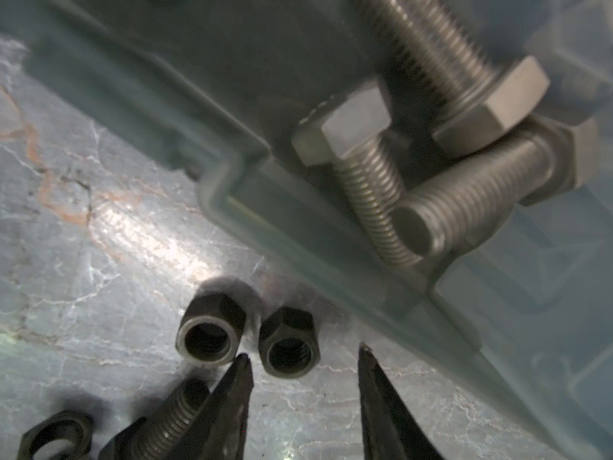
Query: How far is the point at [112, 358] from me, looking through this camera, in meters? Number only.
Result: 0.098
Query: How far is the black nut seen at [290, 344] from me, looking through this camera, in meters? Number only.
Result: 0.100
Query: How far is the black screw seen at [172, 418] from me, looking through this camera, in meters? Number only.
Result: 0.092
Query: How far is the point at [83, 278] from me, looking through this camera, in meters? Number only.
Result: 0.087
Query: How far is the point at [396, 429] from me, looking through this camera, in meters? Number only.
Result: 0.065
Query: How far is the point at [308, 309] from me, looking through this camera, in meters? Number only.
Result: 0.100
